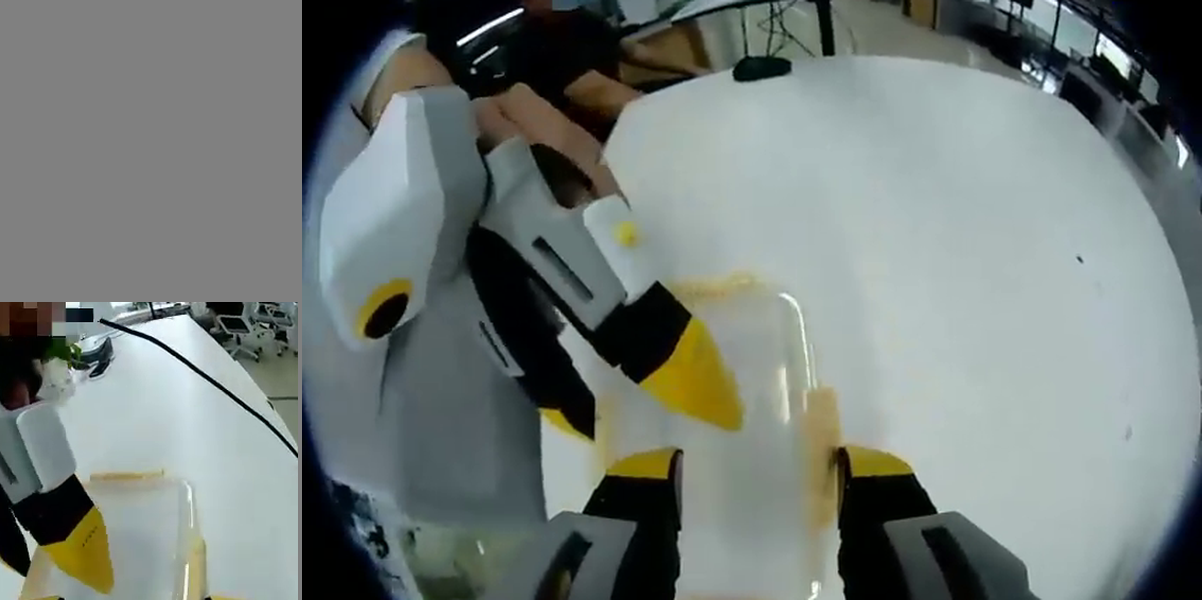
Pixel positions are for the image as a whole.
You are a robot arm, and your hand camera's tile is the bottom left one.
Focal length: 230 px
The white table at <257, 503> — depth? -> I'd estimate 0.212 m.
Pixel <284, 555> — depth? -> I'd estimate 0.160 m.
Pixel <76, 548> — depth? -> I'd estimate 0.083 m.
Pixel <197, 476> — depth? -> I'd estimate 0.261 m.
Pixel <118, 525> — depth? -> I'd estimate 0.235 m.
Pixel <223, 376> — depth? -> I'd estimate 0.459 m.
